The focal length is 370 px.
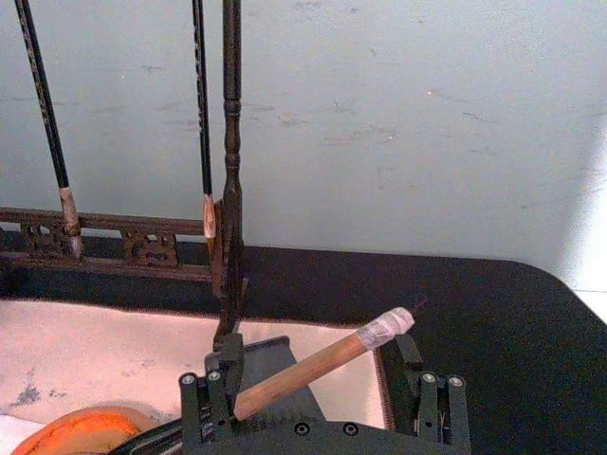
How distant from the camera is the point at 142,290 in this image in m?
0.392

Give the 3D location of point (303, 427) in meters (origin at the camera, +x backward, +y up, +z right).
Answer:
(-0.103, -0.056, 0.001)

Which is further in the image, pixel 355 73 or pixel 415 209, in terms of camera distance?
pixel 415 209

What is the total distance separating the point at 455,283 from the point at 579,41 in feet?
0.936

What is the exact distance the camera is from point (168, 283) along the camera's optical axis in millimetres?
403

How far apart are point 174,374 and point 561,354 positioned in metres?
0.341

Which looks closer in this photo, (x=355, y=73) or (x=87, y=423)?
(x=87, y=423)

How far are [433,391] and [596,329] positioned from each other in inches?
13.56

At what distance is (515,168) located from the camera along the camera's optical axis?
44.6 centimetres

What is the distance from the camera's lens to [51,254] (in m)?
0.337

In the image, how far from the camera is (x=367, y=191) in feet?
1.539

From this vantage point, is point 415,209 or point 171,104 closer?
point 171,104

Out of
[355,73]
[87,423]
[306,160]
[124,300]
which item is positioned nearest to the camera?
[87,423]

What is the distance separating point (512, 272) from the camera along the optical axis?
45.7 centimetres

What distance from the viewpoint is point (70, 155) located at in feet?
1.535

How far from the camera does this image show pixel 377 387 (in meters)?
0.298

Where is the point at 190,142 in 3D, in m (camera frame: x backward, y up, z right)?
(-0.453, 0.104, -0.135)

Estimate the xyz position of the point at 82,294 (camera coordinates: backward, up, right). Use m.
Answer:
(-0.384, -0.069, -0.227)

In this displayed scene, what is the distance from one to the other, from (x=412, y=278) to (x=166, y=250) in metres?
0.280

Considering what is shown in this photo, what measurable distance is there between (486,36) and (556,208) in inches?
9.07

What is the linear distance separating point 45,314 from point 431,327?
37.4cm

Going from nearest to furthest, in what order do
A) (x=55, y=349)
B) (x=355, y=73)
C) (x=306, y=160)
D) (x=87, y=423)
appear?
(x=87, y=423) → (x=55, y=349) → (x=355, y=73) → (x=306, y=160)

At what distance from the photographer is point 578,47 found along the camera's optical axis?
1.268 feet
